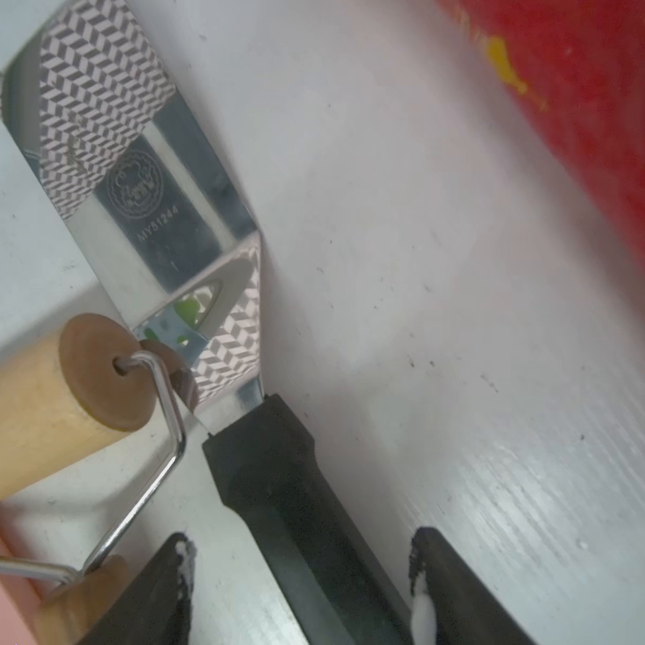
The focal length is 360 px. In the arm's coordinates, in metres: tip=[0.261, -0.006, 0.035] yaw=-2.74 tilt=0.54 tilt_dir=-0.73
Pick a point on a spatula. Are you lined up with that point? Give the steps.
Spatula: at (273, 474)
Spot straight below the gripper: (293, 535)
Error right in the picture ~ -0.006 m
Error up in the picture ~ 0.014 m
Picture right, in the arm's axes = (cos(yaw), sin(yaw)) = (cos(-2.74), sin(-2.74)) = (-0.920, -0.391)
Picture up, in the arm's axes = (-sin(yaw), cos(yaw)) = (0.391, -0.920)
Move = error right * picture right + error up * picture up = -0.006 * (-0.920, -0.391) + 0.014 * (0.391, -0.920) = (0.011, -0.011) m
Goal = tip + move = (0.261, -0.006) + (0.011, -0.011) = (0.272, -0.017) m
Length of the move = sqrt(0.011**2 + (-0.011)**2) = 0.016 m
Lined up (within 0.02 m)? 0.016 < 0.02, so yes
